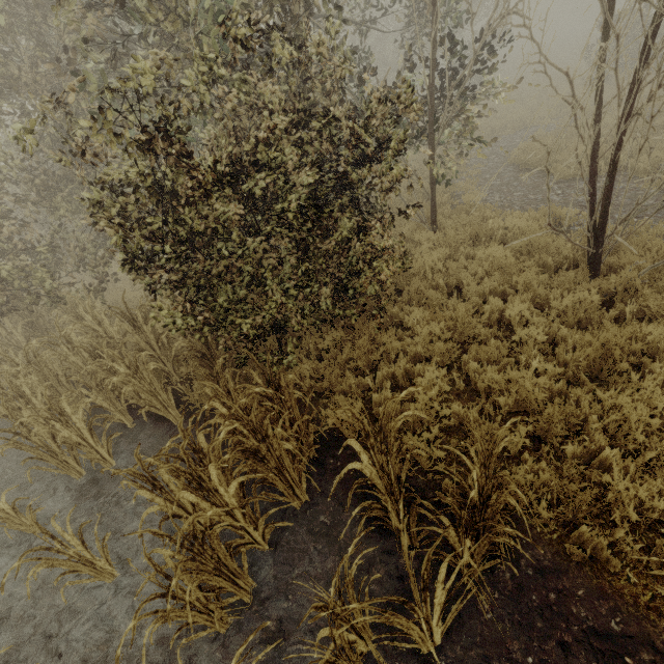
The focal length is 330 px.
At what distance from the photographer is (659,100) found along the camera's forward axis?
3227mm

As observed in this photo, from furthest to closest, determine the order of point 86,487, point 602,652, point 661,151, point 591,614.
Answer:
point 661,151
point 86,487
point 591,614
point 602,652

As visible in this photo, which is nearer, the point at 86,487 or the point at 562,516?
the point at 562,516

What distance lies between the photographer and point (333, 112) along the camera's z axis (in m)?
4.20

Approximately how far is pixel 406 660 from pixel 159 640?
2.42 meters

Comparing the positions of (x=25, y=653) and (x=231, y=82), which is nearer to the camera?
(x=25, y=653)

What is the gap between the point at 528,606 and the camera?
9.27ft

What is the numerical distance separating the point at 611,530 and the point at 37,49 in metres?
11.5

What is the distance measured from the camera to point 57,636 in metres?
3.56

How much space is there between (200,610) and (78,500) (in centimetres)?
326

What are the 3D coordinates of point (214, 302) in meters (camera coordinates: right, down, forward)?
(-1.64, -0.41, 4.62)

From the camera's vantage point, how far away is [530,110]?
60.1 ft

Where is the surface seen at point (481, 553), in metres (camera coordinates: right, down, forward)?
(1.19, 1.76, 2.64)

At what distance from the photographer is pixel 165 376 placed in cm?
673

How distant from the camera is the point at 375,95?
417 centimetres

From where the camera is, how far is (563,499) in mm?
3162

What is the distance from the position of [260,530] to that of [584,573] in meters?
2.97

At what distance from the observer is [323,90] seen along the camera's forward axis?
20.3 ft

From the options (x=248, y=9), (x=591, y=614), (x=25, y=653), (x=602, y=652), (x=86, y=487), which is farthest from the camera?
(x=86, y=487)

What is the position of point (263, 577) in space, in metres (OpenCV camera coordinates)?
(-0.73, 2.59, 3.51)

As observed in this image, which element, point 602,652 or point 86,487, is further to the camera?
point 86,487

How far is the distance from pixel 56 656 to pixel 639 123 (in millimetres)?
17949

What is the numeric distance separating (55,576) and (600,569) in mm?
5930
